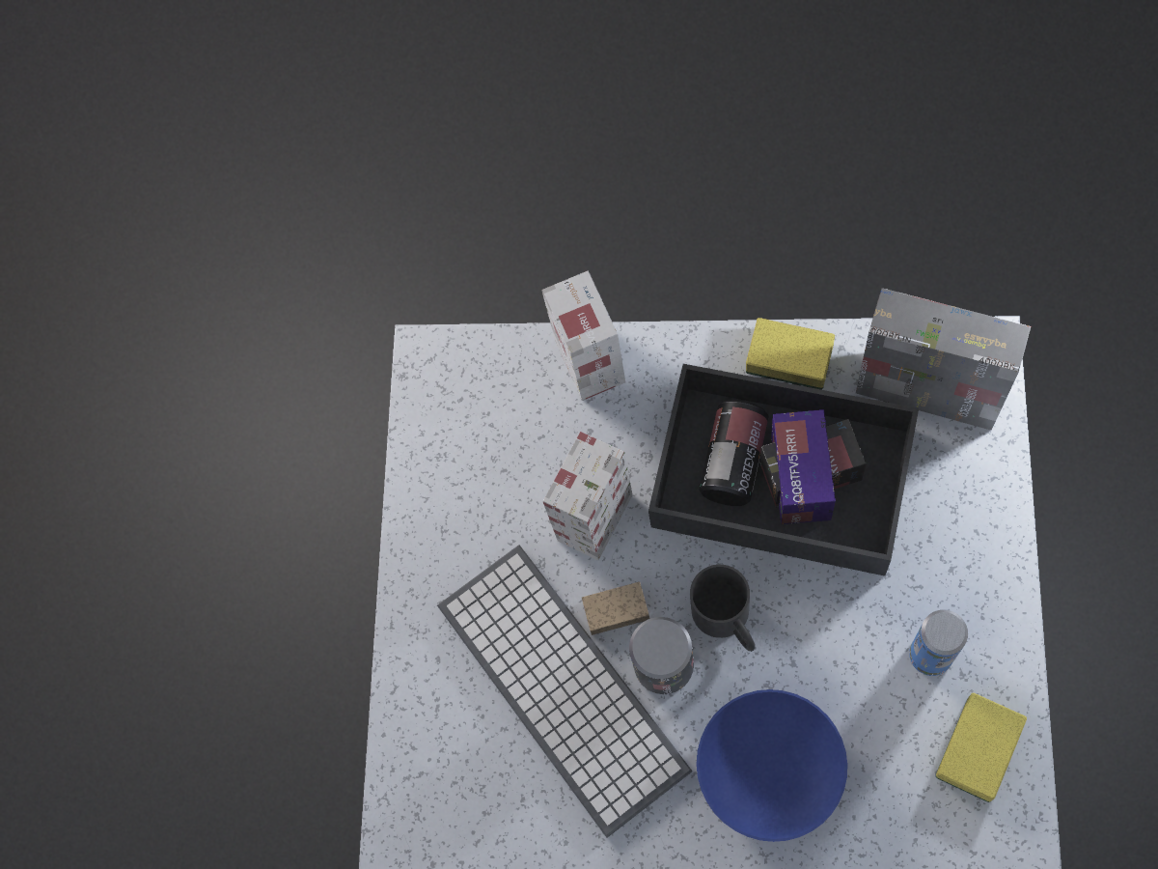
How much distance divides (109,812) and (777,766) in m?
1.420

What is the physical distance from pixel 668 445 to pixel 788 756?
407 millimetres

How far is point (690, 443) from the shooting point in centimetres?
204.6

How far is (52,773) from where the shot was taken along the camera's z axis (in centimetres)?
282.4

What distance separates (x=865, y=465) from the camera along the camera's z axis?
1.953m

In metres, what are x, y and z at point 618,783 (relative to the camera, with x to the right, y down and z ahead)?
(0.047, 0.420, 1.896)

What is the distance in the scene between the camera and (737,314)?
3004 millimetres

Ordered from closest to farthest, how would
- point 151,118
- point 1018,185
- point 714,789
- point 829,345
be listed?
point 714,789
point 829,345
point 1018,185
point 151,118

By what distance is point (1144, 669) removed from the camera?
2.716 meters

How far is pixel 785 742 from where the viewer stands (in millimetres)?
1907

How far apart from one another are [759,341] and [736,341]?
0.162ft

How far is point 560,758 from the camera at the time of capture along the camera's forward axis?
191.2cm

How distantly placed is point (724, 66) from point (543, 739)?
172.0cm

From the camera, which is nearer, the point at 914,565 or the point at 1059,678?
the point at 914,565

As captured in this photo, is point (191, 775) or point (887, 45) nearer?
point (191, 775)

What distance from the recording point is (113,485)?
3.000 m

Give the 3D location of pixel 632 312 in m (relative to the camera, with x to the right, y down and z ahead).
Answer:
(0.103, -0.234, 3.024)

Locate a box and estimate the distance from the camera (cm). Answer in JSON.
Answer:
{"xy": [803, 466], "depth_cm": 193.5}
